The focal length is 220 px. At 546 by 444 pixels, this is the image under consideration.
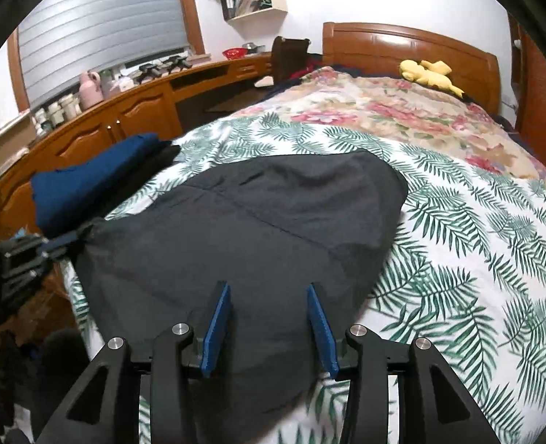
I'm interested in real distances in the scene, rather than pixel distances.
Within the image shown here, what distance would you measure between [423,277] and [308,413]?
0.19m

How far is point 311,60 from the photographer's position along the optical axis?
137.6 centimetres

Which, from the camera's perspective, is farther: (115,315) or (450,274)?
(450,274)

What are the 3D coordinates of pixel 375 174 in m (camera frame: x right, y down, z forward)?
(0.115, -0.054, 0.230)

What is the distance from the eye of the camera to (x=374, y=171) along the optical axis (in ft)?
0.76

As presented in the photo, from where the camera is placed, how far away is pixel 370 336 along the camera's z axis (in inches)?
2.77

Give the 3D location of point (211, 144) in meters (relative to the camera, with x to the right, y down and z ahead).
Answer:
(-0.171, -0.217, 0.582)

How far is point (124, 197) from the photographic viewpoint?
0.39m

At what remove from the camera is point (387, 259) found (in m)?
0.24

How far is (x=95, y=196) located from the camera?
0.33 metres

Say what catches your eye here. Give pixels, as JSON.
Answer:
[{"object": "bed", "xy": [475, 243]}]

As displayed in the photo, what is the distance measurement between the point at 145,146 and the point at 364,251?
1.478 ft

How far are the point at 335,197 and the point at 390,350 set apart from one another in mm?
165

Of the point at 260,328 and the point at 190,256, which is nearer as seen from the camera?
the point at 260,328

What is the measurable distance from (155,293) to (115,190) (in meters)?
0.35

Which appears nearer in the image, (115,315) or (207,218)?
(115,315)

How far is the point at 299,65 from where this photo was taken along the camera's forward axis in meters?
1.26

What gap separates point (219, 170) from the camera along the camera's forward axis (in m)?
0.27
